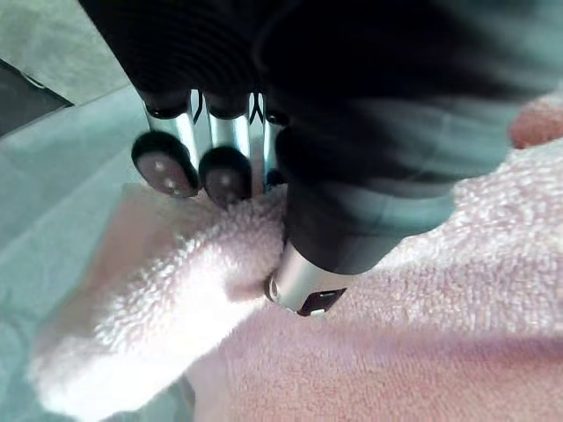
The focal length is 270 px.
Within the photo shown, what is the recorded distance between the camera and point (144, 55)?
6.7cm

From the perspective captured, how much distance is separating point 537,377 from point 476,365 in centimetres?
3.3

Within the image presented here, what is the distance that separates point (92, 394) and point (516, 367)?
0.681ft

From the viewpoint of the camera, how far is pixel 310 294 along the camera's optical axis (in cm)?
8.6

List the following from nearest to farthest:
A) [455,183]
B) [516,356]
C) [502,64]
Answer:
[502,64]
[455,183]
[516,356]

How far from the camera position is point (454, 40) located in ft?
0.13

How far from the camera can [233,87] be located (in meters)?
0.08

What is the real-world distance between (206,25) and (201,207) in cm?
7.3

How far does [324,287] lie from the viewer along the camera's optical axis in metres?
0.08

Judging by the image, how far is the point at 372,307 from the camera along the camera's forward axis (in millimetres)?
120

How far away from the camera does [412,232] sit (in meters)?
0.07

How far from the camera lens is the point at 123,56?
0.227 ft

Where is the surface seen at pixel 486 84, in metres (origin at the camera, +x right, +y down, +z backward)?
(0.033, -0.023, -0.044)

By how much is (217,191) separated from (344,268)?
5.8 centimetres

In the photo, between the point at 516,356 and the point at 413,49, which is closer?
the point at 413,49

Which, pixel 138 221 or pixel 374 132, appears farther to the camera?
pixel 138 221

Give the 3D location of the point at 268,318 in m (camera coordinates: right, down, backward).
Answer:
(-0.011, 0.057, -0.151)

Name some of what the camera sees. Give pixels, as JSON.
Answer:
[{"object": "pink towel", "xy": [177, 289]}]
